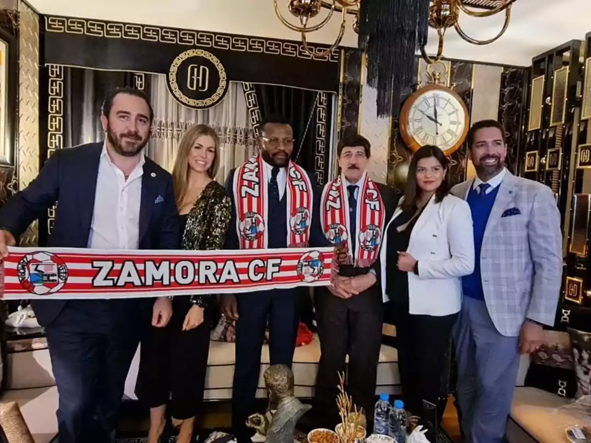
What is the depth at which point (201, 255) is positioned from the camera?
206 centimetres

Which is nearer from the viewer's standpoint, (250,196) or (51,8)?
(250,196)

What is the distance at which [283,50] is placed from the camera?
3.74 meters

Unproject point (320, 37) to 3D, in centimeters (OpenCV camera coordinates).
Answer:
(22, -155, 364)

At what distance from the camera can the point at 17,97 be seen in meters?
3.09

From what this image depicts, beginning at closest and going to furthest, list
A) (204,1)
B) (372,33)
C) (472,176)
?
(372,33) → (204,1) → (472,176)

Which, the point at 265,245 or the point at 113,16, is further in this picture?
the point at 113,16

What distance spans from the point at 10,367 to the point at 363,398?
1.88m

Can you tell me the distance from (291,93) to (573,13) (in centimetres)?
215

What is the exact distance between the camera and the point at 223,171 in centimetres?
378

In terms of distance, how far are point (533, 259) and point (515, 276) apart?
0.12 m

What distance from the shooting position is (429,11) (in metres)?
1.69

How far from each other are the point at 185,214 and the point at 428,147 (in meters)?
1.29

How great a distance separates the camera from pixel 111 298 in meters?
1.91

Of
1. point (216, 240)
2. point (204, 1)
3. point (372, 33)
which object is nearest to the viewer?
point (372, 33)

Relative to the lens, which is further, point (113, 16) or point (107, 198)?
point (113, 16)

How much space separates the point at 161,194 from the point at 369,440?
136cm

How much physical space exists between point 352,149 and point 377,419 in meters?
1.32

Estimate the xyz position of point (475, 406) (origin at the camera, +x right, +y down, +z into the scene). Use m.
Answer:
(0.93, 0.95, 2.23)

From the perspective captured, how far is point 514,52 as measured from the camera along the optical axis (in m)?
3.80

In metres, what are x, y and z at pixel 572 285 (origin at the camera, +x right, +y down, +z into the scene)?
(2.24, 0.52, 3.48)

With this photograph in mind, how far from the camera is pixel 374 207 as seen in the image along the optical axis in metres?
2.34

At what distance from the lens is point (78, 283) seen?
187 centimetres
